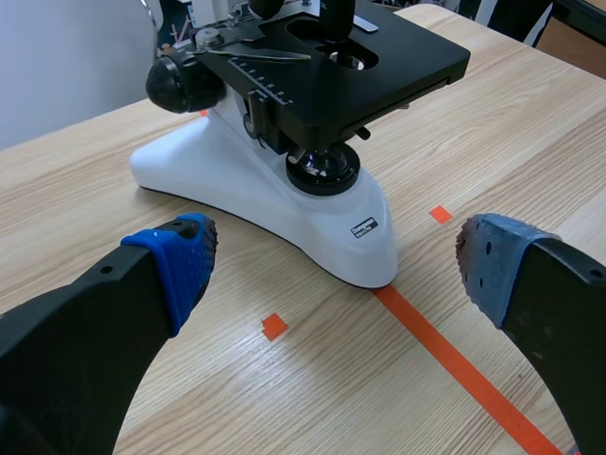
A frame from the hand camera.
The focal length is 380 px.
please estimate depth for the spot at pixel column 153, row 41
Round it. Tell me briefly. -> 51 in, roughly.
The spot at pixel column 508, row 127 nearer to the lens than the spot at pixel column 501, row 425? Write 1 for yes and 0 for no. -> 0
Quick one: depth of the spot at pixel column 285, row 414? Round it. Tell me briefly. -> That's 11 in.
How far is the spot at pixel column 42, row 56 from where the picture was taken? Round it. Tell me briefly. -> Close to 46 in.
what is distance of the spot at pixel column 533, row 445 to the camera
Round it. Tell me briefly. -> 11 in or so.
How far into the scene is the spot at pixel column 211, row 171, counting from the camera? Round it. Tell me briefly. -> The spot at pixel column 211, row 171 sits about 14 in away.
